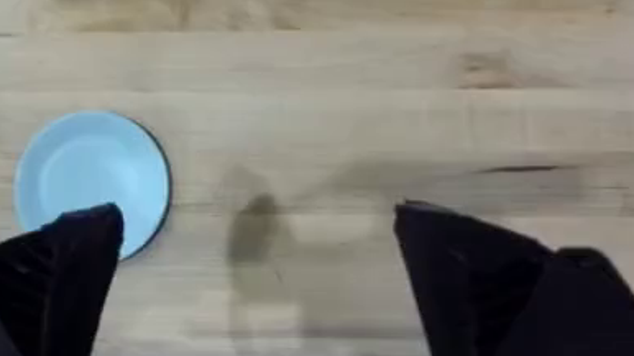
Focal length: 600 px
distance from the sky-blue plate at (92,178) to the point at (82,76) (centimetres):
8
distance from the point at (332,122) to the point at (424,7) (centimetres):
11
distance from the point at (370,217) to the point at (562,120) (centimetres):
15
distance from the point at (17,186) to the point at (350,305) (centimetres):
26
the sky-blue plate at (92,178) depth value (centimetres):
43
the point at (562,120) distance to camera (centimetres):
45
